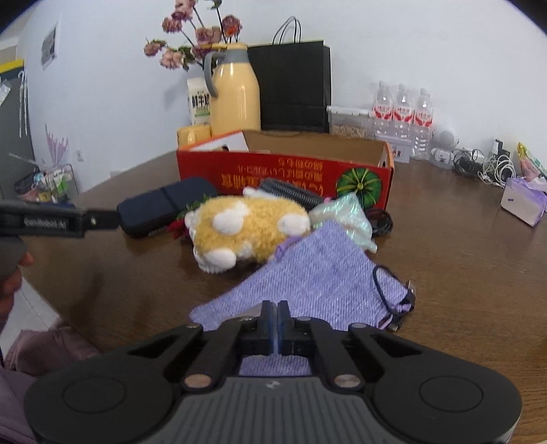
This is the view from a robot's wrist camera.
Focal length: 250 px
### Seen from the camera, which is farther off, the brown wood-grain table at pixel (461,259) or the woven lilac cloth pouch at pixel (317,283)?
The brown wood-grain table

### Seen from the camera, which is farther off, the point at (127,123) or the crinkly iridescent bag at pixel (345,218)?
The point at (127,123)

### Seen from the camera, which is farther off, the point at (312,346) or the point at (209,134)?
The point at (209,134)

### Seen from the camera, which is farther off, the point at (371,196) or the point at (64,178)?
The point at (64,178)

